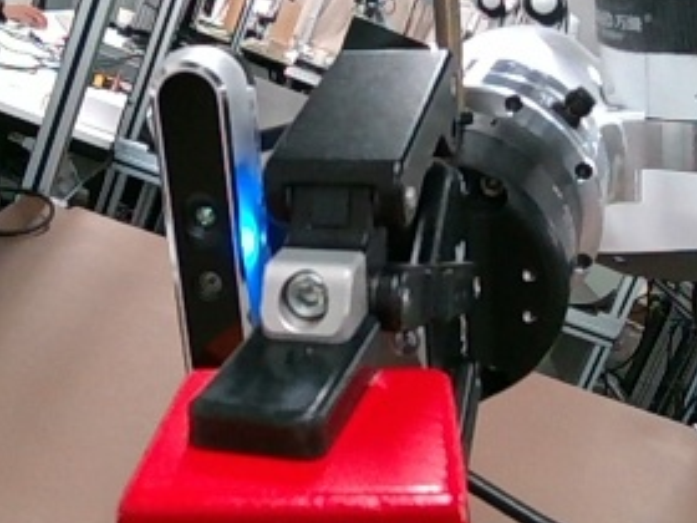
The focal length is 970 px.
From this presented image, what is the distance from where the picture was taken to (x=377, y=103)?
18.5 centimetres

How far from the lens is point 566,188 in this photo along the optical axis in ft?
0.988

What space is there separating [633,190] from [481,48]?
7.4 cm

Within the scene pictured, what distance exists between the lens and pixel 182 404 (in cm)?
15.8

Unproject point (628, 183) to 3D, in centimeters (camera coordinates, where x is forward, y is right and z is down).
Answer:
(33.4, 9.7, -2.7)

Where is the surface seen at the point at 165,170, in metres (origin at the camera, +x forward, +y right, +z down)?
(0.191, -0.036, -0.018)

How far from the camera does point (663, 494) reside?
51.05 inches

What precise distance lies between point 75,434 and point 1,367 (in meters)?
0.133

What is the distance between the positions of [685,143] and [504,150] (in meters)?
0.073

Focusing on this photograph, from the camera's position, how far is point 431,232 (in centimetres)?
18.6

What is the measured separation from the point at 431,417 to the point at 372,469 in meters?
0.020

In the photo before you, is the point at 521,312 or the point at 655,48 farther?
the point at 655,48

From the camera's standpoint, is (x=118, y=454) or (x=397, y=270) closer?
(x=397, y=270)

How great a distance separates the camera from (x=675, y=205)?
329 mm

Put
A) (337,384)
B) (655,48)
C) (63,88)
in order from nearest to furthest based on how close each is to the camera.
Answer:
1. (337,384)
2. (655,48)
3. (63,88)

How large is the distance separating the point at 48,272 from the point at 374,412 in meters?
1.166

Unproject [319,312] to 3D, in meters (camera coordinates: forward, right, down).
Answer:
(0.159, -0.005, 0.008)

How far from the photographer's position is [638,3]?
0.314 metres

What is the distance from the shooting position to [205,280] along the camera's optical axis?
0.194 meters

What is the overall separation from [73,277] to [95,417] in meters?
0.381

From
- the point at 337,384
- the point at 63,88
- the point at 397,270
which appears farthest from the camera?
the point at 63,88

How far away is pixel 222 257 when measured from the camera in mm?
191
